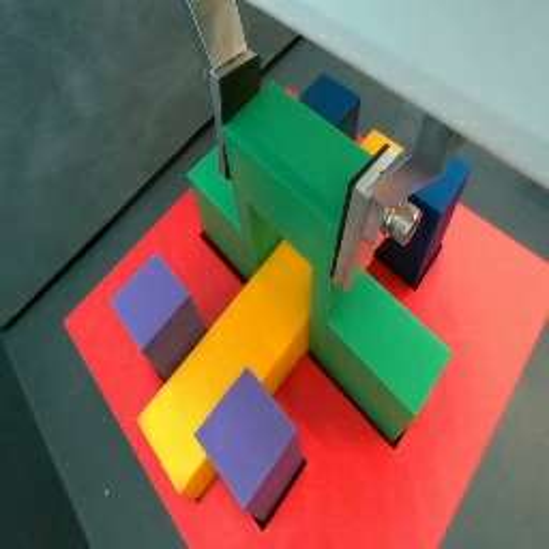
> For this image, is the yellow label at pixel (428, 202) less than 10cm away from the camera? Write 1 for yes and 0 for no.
No yellow label in view
> How far is the bar at pixel (236, 354) from me, looking through this camera in centimetres? Number only.
17.4
